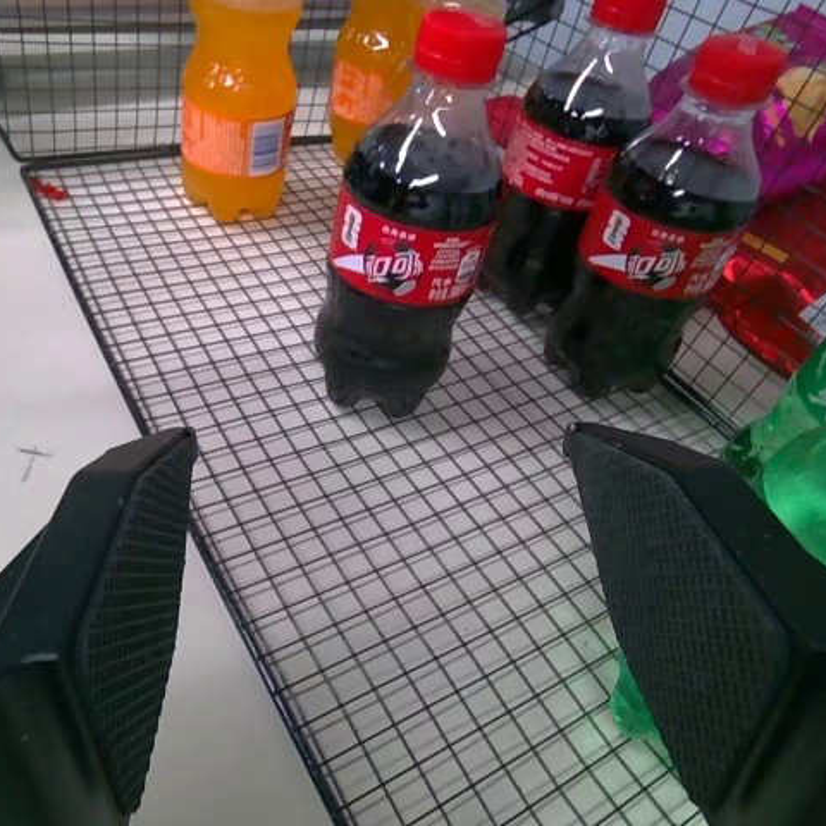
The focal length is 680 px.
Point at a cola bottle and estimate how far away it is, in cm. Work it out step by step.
Position in the image: (413, 224)
Endpoints: (340, 192), (492, 228)
Size in the image = √((492 - 340)² + (228 - 192)²) = 156 px
Real size ≈ 5.9 cm
Depth = focal length · real size / size in the image = 680 · 5.9 / 156 = 25.7 cm
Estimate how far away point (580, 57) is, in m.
0.31
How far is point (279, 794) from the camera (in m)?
0.19
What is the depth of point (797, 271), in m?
0.38
